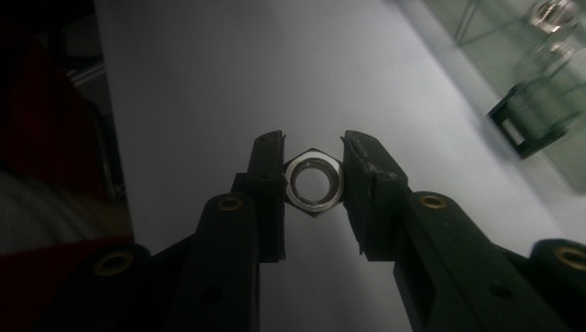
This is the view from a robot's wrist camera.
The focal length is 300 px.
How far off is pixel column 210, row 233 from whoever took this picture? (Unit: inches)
Around 2.5 in.
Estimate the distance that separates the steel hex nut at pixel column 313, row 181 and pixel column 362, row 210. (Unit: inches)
Around 3.0 in.
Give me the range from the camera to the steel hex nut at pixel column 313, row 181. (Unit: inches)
Around 6.1 in.
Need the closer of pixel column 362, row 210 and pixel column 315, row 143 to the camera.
Pixel column 362, row 210.
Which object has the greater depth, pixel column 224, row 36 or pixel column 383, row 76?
Pixel column 224, row 36.
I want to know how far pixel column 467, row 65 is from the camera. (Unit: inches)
Around 6.4 in.
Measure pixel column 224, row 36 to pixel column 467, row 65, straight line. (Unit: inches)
Around 5.9 in.
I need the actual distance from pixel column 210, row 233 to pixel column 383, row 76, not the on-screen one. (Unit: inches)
Around 5.6 in.
